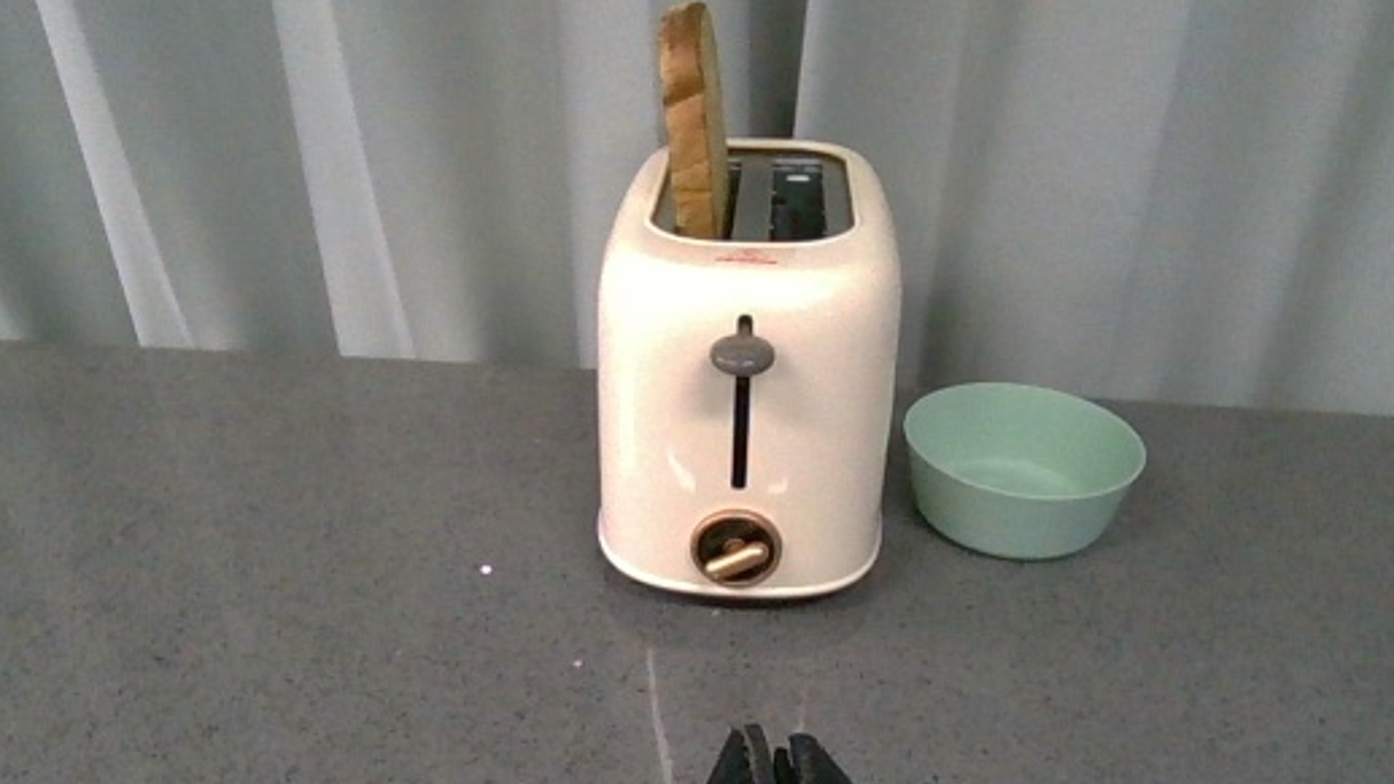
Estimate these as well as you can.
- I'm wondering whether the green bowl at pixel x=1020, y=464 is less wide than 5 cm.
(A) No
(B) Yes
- (A) No
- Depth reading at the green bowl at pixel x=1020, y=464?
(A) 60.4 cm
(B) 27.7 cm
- (A) 60.4 cm
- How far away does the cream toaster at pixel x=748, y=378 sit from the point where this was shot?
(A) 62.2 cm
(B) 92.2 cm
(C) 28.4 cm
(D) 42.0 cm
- (D) 42.0 cm
